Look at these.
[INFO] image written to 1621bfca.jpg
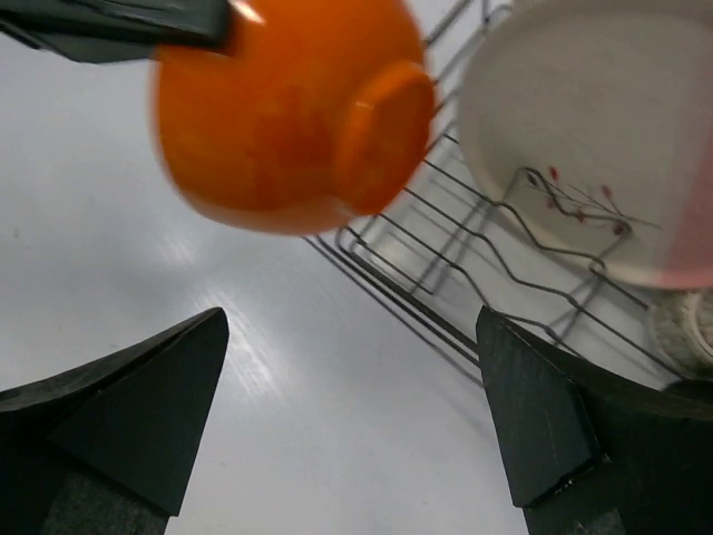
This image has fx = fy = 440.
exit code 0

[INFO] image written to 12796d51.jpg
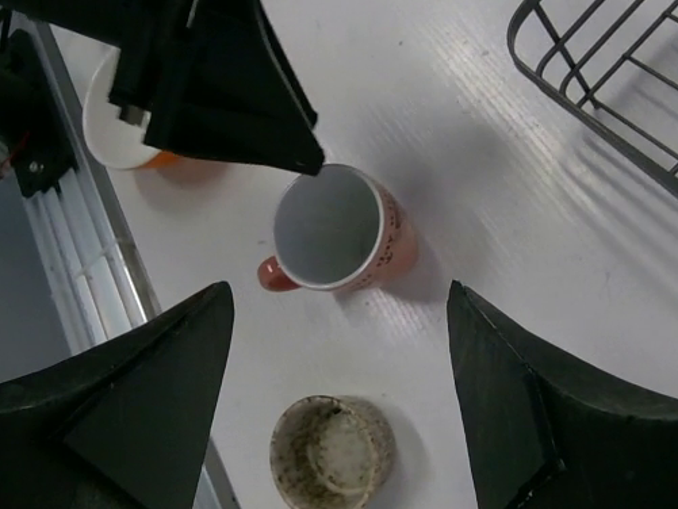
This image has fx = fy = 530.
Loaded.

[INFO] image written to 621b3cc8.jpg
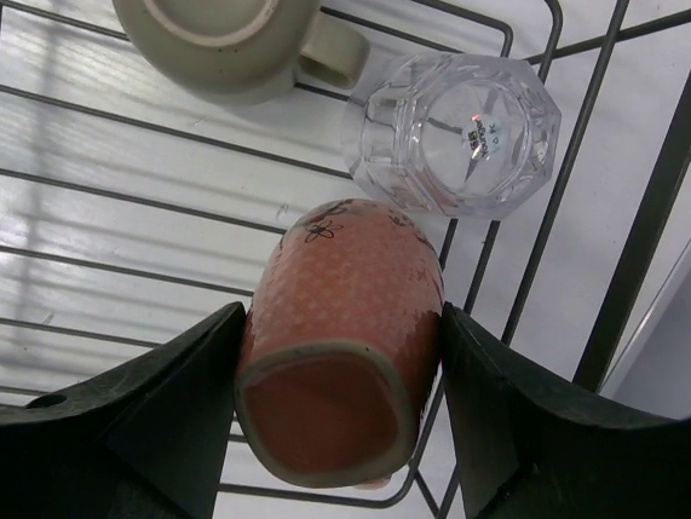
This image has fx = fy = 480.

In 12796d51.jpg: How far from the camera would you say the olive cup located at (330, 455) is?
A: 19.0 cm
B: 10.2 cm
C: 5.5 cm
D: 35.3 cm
D
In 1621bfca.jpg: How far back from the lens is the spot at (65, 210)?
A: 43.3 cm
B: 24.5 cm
A
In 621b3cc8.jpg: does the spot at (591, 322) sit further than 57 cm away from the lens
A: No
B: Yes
A
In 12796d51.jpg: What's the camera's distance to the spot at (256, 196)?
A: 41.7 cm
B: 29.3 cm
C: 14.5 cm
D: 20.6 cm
A
